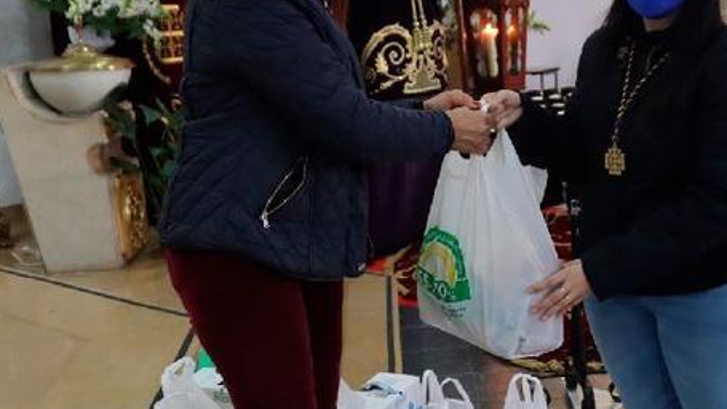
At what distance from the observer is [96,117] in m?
4.36

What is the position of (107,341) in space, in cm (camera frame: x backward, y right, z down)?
(-348, -84, 45)

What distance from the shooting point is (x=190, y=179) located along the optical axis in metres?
1.58

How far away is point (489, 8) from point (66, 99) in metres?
2.26

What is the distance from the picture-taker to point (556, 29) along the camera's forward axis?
9742 millimetres

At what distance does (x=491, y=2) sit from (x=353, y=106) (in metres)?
4.02

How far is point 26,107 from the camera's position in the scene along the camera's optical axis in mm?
4314

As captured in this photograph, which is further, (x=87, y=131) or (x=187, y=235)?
(x=87, y=131)

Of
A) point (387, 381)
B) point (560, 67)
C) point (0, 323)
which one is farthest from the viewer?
point (560, 67)

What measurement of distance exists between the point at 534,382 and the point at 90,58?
269cm

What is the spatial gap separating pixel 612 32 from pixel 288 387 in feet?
2.72

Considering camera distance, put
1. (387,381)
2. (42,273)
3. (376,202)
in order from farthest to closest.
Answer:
(42,273)
(387,381)
(376,202)

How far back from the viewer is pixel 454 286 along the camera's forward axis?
2.04 meters

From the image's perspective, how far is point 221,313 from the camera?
64.1 inches

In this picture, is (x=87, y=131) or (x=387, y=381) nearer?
(x=387, y=381)

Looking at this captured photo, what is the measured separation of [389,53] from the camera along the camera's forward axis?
449 centimetres

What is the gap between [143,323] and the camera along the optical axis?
3655mm

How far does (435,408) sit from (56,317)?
6.64ft

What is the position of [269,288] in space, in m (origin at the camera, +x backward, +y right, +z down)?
(-1.62, -0.14, 0.13)

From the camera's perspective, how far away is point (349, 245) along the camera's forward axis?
65.5 inches

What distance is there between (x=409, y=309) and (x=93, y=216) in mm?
1387

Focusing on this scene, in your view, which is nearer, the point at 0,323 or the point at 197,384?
the point at 197,384

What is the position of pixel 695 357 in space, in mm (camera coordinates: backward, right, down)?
(-1712, 564, 259)
